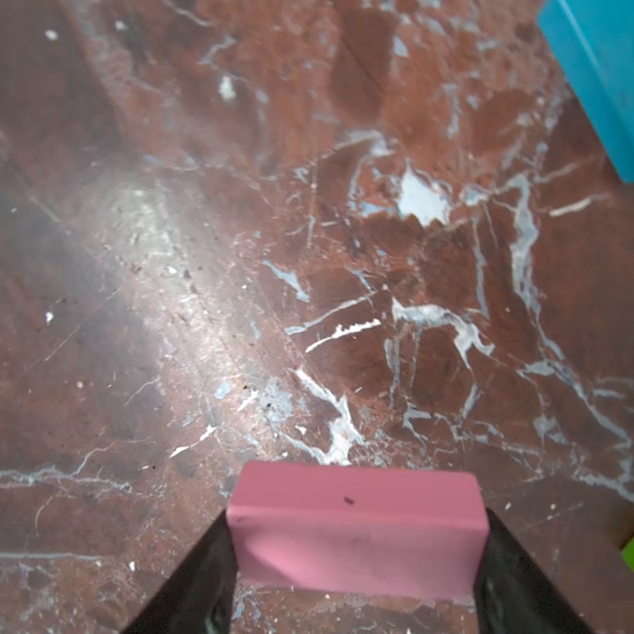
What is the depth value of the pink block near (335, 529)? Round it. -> ~0.08 m
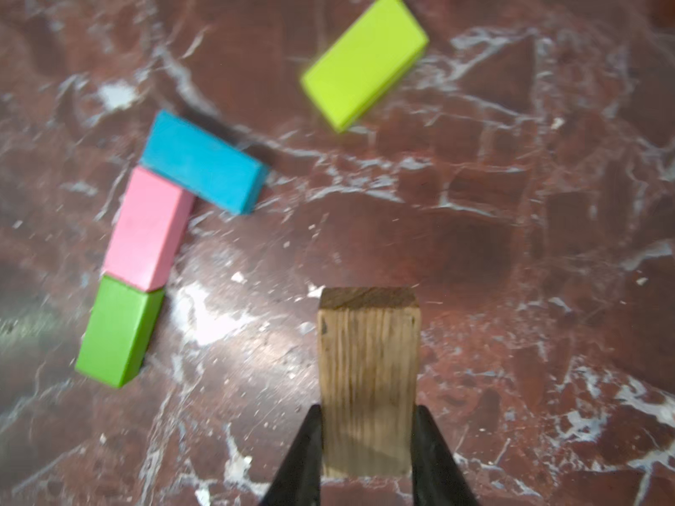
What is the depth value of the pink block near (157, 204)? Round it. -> ~0.16 m
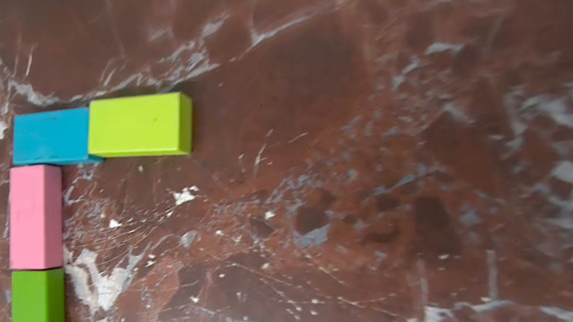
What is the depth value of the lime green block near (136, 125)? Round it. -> ~0.21 m
